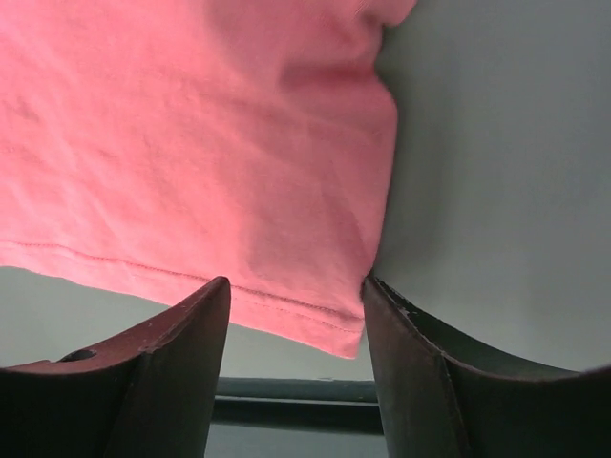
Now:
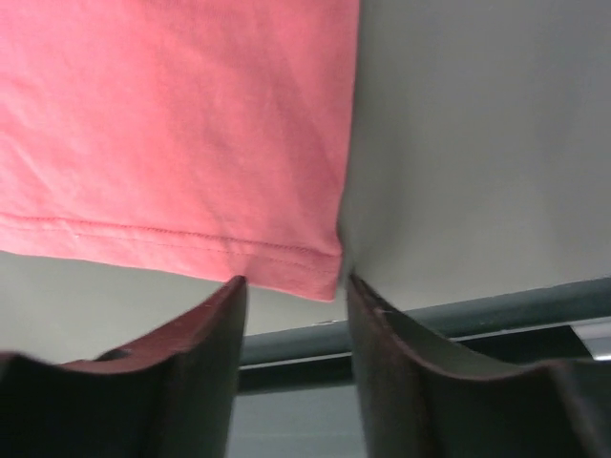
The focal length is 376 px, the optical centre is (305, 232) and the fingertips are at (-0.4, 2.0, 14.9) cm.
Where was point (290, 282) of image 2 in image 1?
[317, 338]
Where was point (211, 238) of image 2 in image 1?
[250, 292]
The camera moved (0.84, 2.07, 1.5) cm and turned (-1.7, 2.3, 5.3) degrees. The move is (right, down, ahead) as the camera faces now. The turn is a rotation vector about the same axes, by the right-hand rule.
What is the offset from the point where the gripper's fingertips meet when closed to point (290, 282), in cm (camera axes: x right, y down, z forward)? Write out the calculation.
Match in image 1: (317, 338)
Lens distortion: small
Corrected for the turn = (317, 338) rotated by (1.7, -2.3, -5.3) degrees = (311, 325)
Disparity in y = 325 − 282 = 43 px
Pixels from centre = 325 − 232 = 93 px
Depth = (focal length × move down − pixels from centre × move ahead) ÷ disparity = (376 × 2.07 − 93 × 1.5) ÷ 43 = (778.32 − 139.5) ÷ 43 = 638.82 ÷ 43 = 14.9 cm
Right of the camera = (x − centre x) × depth ÷ focal length = (290 − 305) × 14.9 ÷ 376 = -0.6 cm
Down from the camera = (y − centre y) × depth ÷ focal length = (282 − 232) × 14.9 ÷ 376 = 2.0 cm
From the fingertips = (right, down, depth) − fingertips = (-0.6, 2.0, 14.9) − (-0.4, 2.0, 14.9) = (-0.2, 0.0, 0.0) cm
Between the fingers? yes
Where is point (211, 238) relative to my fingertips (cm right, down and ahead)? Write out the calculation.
Match in image 1: (250, 292)
Lens distortion: small
Corrected for the turn = (250, 292) rotated by (1.7, -2.3, -5.3) degrees = (240, 286)
Disparity in y = 286 − 238 = 48 px
Pixels from centre = 286 − 232 = 54 px
Depth = (focal length × move down − pixels from centre × move ahead) ÷ disparity = (376 × 2.07 − 54 × 1.5) ÷ 48 = (778.32 − 81) ÷ 48 = 697.32 ÷ 48 = 14.5 cm
Right of the camera = (x − centre x) × depth ÷ focal length = (211 − 305) × 14.5 ÷ 376 = -3.6 cm
Down from the camera = (y − centre y) × depth ÷ focal length = (238 − 232) × 14.5 ÷ 376 = 0.2 cm
From the fingertips = (right, down, depth) − fingertips = (-3.6, 0.2, 14.5) − (-0.4, 2.0, 14.9) = (-3.2, -1.8, -0.4) cm
Between the fingers? maybe
